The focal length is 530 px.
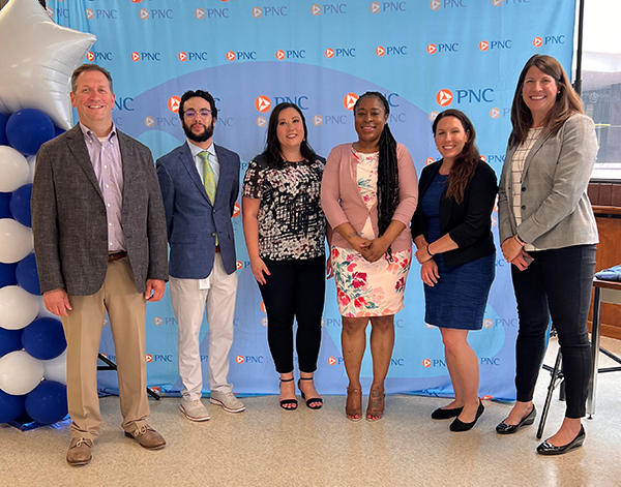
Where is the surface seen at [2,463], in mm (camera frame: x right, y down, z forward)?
(-1397, 1001, 2408)

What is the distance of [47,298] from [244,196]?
1.07m

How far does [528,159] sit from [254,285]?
5.71 ft

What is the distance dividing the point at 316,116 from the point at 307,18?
0.56 meters

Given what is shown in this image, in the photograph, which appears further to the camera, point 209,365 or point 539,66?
point 209,365

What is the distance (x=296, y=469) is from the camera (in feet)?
7.62

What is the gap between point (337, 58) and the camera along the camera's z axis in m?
3.11

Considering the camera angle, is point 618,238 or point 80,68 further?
point 618,238

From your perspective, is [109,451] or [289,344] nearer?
[109,451]

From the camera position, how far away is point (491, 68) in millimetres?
3029

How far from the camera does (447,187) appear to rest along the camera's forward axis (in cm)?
252

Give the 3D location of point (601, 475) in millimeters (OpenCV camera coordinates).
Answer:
(1232, 981, 2244)

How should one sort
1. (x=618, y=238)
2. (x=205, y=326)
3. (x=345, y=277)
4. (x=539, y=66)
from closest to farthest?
1. (x=539, y=66)
2. (x=345, y=277)
3. (x=205, y=326)
4. (x=618, y=238)

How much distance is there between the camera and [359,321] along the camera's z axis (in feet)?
9.04

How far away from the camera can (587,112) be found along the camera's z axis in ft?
14.0

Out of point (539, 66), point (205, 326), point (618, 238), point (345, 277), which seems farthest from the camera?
point (618, 238)

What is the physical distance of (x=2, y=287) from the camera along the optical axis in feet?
8.64

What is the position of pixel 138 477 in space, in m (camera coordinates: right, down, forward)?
(-0.74, 1.00, 2.27)

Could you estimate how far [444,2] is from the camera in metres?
3.01

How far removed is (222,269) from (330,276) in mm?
609

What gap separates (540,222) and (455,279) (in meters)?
0.48

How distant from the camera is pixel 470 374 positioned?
2.63 metres

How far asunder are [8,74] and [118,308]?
4.04ft
